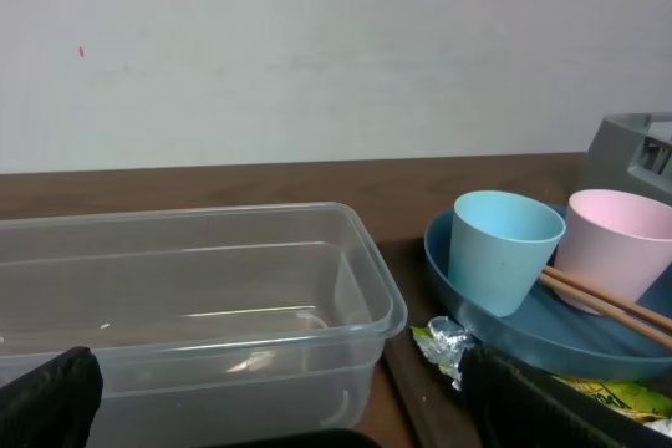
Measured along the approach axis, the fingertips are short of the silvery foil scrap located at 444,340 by 0.154 metres.
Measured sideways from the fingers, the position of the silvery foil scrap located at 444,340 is 0.120 metres right.
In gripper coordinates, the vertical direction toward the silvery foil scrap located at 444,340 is down.
